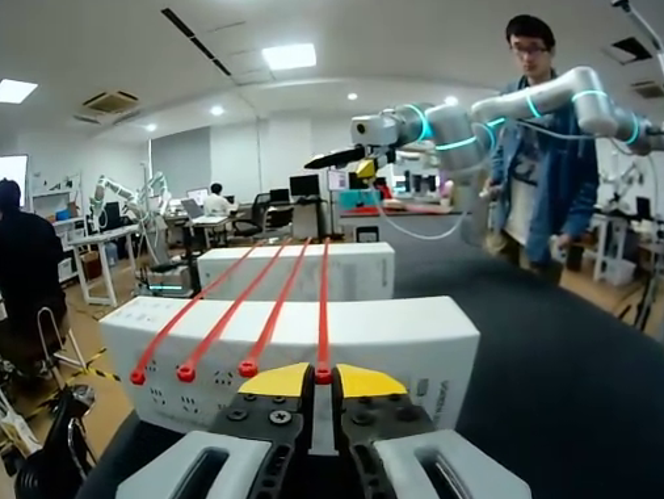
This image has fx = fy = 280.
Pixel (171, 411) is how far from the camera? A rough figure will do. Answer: 17 cm
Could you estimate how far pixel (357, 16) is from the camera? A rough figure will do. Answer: 195 cm
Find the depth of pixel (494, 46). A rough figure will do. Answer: 220 cm
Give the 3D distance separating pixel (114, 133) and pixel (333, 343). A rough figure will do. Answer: 581 cm
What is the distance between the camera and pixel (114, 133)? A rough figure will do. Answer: 368 cm
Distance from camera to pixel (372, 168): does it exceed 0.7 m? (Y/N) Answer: N
